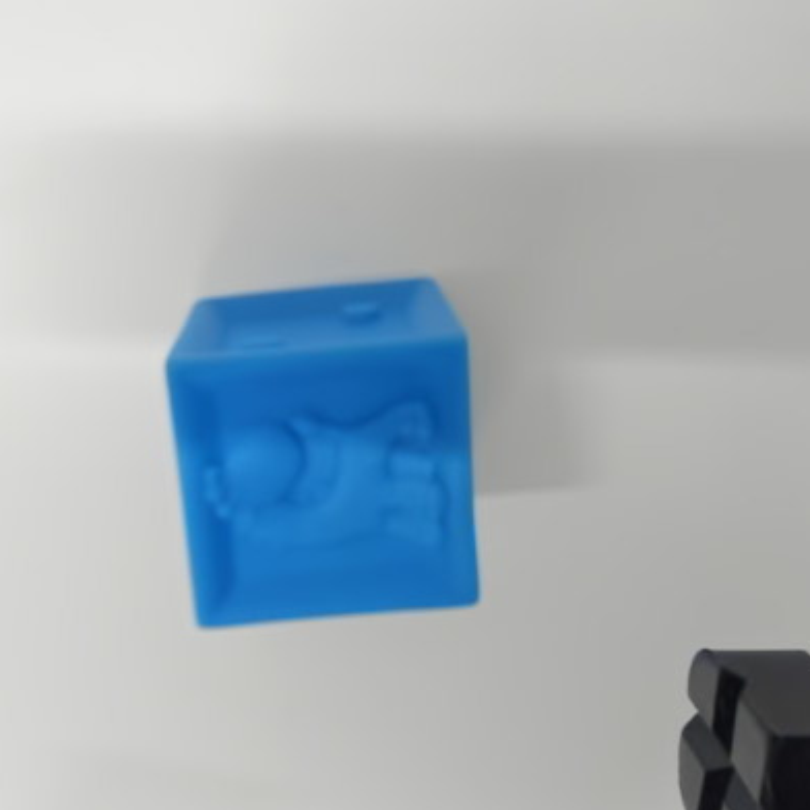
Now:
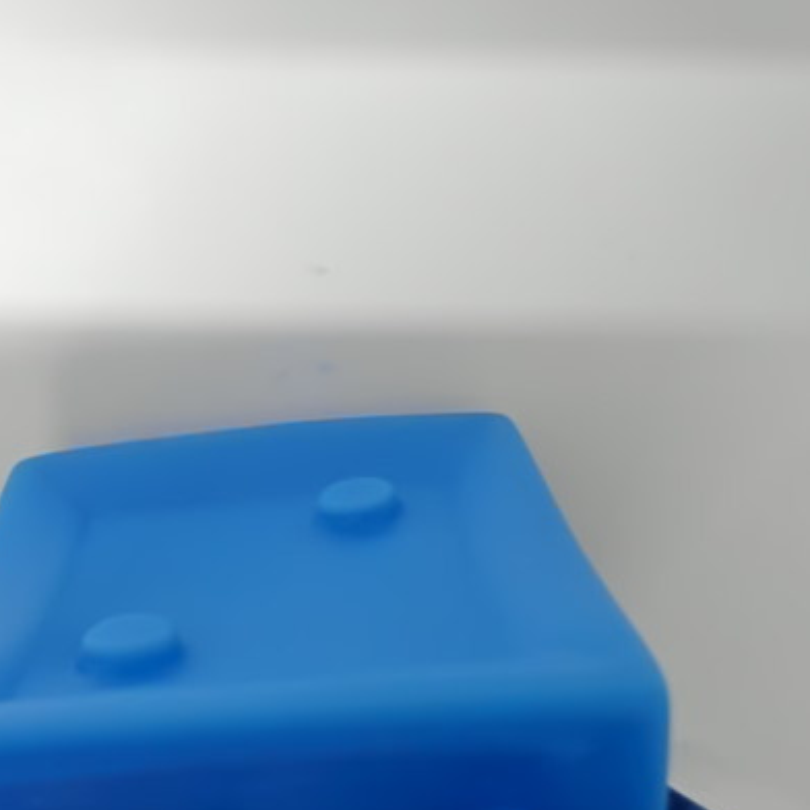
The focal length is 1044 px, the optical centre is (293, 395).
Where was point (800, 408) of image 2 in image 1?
[582, 279]
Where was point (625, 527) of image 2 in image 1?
[495, 343]
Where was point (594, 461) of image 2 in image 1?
[478, 307]
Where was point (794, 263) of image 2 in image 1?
[576, 203]
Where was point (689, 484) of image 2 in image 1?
[527, 319]
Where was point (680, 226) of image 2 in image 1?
[518, 184]
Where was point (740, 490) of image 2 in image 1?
[554, 323]
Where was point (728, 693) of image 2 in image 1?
[552, 435]
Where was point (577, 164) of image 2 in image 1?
[466, 153]
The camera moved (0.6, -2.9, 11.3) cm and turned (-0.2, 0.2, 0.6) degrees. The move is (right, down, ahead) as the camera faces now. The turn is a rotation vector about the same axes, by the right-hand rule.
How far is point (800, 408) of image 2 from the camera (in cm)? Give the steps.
Match in image 1: (582, 279)
Lens distortion: small
With the camera's turn undone = (582, 279) rotated by (0.2, -0.2, -0.6) degrees = (577, 272)
Disparity in x = 577 - 800 = -223 px
Pixels from centre = 577 - 293 = 284 px
Depth = (focal length * move right - pixels from centre * move ahead) / disparity = (1044 * 0.6 - 284 * 11.3) / (-223) = (626.4 - 3209.2) / (-223) = -2582.8 / (-223) = 11.6 cm
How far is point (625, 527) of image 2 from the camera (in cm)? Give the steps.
Match in image 1: (495, 343)
Lens distortion: small
With the camera's turn undone = (495, 343) rotated by (0.2, -0.2, -0.6) degrees = (491, 337)
Disparity in y = 337 - 527 = -190 px
Pixels from centre = 337 - 395 = -58 px
Depth = (focal length * move down - pixels from centre * move ahead) / disparity = (1044 * (-2.9) - (-58) * 11.3) / (-190) = (-3027.6 - (-655.4)) / (-190) = -2372.2 / (-190) = 12.5 cm
